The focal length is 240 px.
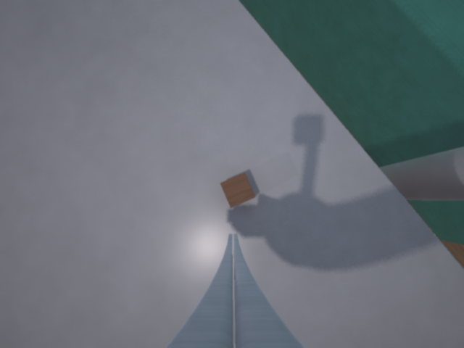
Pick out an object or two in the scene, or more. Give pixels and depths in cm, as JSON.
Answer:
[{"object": "cube", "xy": [237, 190], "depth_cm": 29.6}]

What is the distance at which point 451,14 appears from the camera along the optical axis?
1.428 feet

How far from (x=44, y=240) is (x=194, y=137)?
0.866ft

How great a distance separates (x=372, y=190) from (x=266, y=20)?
0.94 meters

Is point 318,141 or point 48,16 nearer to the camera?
point 318,141

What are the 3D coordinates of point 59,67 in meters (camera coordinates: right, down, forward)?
(-0.272, -0.168, 0.370)

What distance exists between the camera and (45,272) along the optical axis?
1.103ft

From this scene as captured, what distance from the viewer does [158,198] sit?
0.34 metres

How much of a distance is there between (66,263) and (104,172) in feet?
0.46

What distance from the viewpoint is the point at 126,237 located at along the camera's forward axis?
334 mm

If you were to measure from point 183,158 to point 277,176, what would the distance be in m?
0.14

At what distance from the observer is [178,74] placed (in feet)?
1.17

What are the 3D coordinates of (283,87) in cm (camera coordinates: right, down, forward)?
(7.5, -12.6, 34.3)

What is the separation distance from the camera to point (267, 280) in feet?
1.03

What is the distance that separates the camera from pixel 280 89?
1.124 ft

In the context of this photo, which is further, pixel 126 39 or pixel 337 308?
pixel 126 39

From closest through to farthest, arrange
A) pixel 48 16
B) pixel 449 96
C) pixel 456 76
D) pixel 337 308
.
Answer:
pixel 337 308
pixel 48 16
pixel 456 76
pixel 449 96

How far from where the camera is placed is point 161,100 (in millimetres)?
353
